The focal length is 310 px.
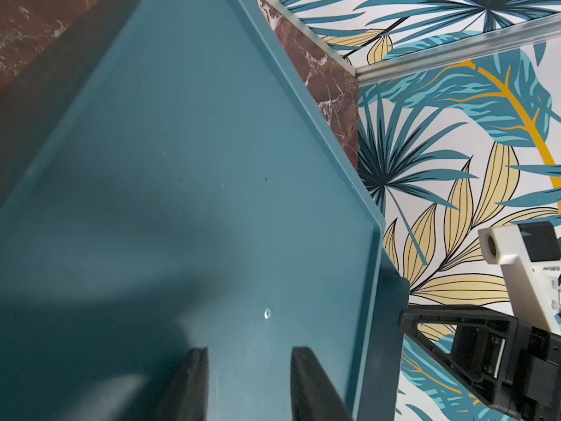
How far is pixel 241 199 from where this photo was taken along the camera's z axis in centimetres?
11.7

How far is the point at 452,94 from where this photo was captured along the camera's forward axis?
2.452ft

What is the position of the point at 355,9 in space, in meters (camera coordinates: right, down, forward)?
(0.139, -0.360, 0.581)

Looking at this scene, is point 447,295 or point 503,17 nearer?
point 503,17

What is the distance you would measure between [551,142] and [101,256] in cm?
82.4

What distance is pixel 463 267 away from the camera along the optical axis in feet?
2.416

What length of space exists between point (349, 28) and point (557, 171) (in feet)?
1.569

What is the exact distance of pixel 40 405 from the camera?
6.2 cm

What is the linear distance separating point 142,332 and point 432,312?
318 mm

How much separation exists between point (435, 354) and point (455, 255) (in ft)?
1.616

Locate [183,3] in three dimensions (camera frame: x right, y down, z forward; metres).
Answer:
(-0.032, -0.063, 0.093)

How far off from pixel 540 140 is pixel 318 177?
2.319 feet

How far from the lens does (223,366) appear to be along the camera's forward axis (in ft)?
0.356

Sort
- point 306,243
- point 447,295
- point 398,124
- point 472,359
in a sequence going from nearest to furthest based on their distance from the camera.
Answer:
point 306,243 < point 472,359 < point 447,295 < point 398,124

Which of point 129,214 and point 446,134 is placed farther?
point 446,134

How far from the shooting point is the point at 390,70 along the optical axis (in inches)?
31.56

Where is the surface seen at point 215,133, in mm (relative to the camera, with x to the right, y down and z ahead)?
(-24, -26, 106)

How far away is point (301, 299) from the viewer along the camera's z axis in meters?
0.153

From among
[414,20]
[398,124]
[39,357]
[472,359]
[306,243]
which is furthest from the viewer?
[398,124]

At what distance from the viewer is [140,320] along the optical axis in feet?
0.268

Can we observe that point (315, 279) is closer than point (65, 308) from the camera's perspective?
No

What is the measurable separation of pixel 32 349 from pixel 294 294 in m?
0.104

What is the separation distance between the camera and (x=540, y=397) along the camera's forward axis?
0.915 ft
